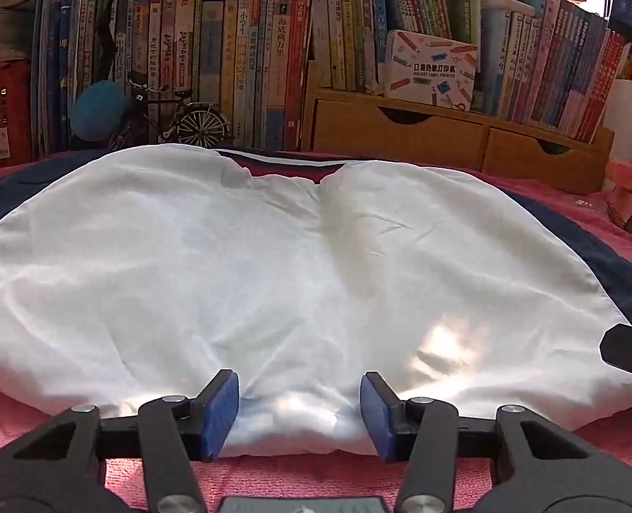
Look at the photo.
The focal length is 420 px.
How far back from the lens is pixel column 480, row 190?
About 28.4 cm from the camera.

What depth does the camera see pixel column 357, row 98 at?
It's roughly 50.6 cm from the lens.

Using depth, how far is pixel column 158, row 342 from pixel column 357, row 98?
Looks like 43.3 cm.

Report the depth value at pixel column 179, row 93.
I'd estimate 49.3 cm.

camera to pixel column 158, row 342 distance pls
It's 16.4 cm away.

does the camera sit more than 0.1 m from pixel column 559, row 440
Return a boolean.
False

